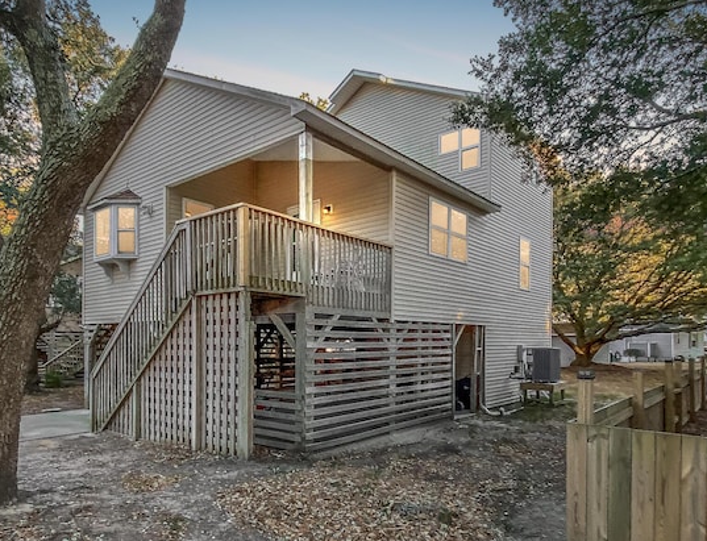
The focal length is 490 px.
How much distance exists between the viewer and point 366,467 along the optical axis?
6966 mm

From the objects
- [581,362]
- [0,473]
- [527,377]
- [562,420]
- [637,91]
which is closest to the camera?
[0,473]

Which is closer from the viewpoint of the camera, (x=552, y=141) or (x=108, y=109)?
(x=108, y=109)

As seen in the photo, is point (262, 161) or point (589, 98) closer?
point (589, 98)

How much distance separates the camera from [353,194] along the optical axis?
10.8 meters

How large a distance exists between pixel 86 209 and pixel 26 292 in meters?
9.39

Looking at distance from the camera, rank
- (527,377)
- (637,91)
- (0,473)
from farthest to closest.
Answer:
1. (527,377)
2. (637,91)
3. (0,473)

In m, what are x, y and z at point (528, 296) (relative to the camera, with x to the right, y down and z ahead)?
(5.56, 0.84, 15.56)

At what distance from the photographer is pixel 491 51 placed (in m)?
8.62

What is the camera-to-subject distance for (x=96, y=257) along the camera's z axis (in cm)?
1215

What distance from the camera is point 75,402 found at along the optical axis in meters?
13.4

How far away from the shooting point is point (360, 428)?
28.9ft

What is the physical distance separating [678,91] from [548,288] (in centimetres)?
1057

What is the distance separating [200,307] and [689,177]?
7334mm

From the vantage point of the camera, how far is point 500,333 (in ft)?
45.5

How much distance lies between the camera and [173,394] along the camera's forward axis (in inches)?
314

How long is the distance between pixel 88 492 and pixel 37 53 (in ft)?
15.8

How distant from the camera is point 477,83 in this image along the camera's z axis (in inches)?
353

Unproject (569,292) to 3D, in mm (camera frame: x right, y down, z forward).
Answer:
(10572, 1102, 23984)

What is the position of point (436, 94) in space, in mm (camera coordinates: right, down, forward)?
(2183, -4638, 12965)

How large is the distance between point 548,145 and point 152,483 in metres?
7.64

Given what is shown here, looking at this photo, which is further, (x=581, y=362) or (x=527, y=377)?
(x=581, y=362)

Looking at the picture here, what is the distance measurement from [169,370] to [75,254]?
16.0 metres
